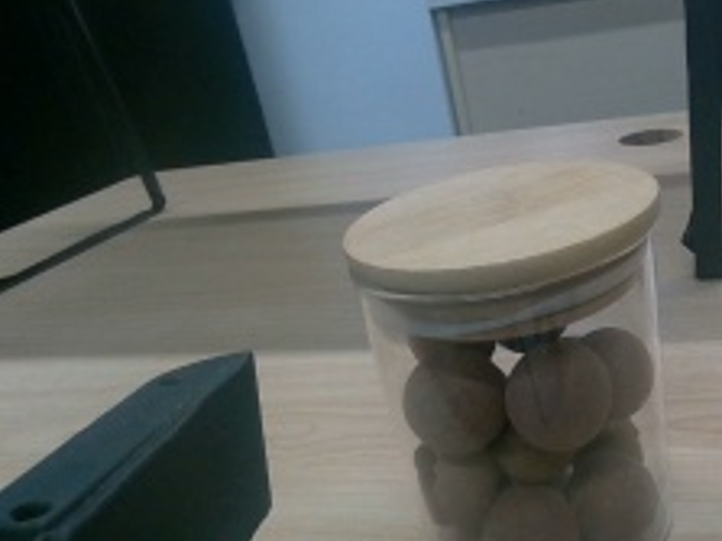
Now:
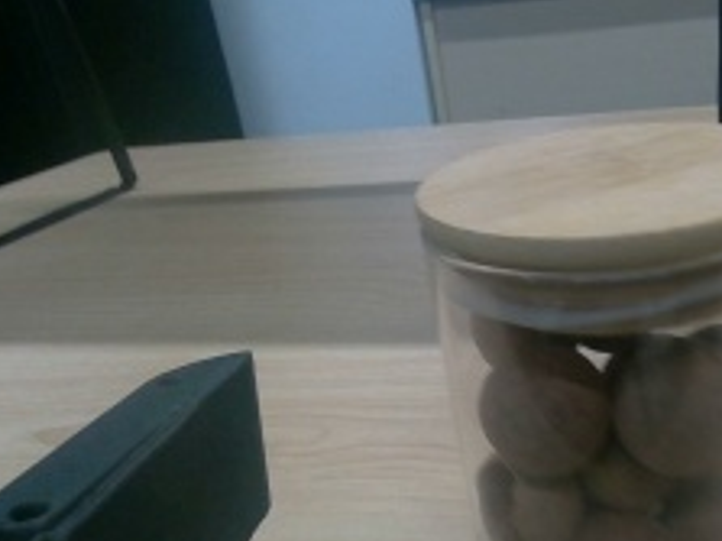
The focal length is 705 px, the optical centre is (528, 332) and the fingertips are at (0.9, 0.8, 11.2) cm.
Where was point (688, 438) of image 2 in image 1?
[566, 422]
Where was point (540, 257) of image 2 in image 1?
[421, 284]
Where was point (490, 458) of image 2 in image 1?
[421, 443]
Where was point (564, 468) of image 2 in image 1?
[468, 447]
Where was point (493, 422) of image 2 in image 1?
[410, 413]
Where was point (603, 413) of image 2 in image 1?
[498, 403]
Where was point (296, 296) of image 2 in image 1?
[302, 308]
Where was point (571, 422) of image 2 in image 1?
[465, 410]
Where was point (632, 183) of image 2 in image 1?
[506, 220]
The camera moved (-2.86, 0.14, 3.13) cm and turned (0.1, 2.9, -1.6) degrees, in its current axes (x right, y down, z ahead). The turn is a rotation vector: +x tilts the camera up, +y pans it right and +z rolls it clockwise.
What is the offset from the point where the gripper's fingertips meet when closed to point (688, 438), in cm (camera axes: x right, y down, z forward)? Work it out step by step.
Same point in image 1: (566, 422)
Lens distortion: small
Without the rotation = (566, 422) rotated by (-0.1, -2.9, 1.6) degrees = (528, 424)
Disparity in x = 528 − 688 = -160 px
Pixels from centre = 528 − 528 = 0 px
Depth = (focal length × move right − pixels from centre × move ahead) ÷ disparity = (705 × (-2.86) − 0 × 3.13) ÷ (-160) = (-2016.3 − 0) ÷ (-160) = -2016.3 ÷ (-160) = 12.6 cm
Right of the camera = (x − centre x) × depth ÷ focal length = (688 − 528) × 12.6 ÷ 705 = 2.9 cm
Down from the camera = (y − centre y) × depth ÷ focal length = (438 − 332) × 12.6 ÷ 705 = 1.9 cm
Offset = (right, down, depth) − fingertips = (2.9, 1.9, 12.6) − (0.9, 0.8, 11.2) = (2.0, 1.1, 1.4) cm
Between the fingers? maybe
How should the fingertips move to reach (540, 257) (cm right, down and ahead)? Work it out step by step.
Same point in image 1: (421, 284)
Lens distortion: small
Without the rotation = (421, 284) rotated by (-0.1, -2.9, 1.6) degrees = (386, 281)
Disparity in x = 386 − 540 = -154 px
Pixels from centre = 386 − 528 = -142 px
Depth = (focal length × move right − pixels from centre × move ahead) ÷ disparity = (705 × (-2.86) − (-142) × 3.13) ÷ (-154) = (-2016.3 − (-444.46)) ÷ (-154) = -1571.84 ÷ (-154) = 10.2 cm
Right of the camera = (x − centre x) × depth ÷ focal length = (540 − 528) × 10.2 ÷ 705 = 0.2 cm
Down from the camera = (y − centre y) × depth ÷ focal length = (257 − 332) × 10.2 ÷ 705 = -1.1 cm
Offset = (right, down, depth) − fingertips = (0.2, -1.1, 10.2) − (0.9, 0.8, 11.2) = (-0.7, -1.9, -1.0) cm
Between the fingers? no
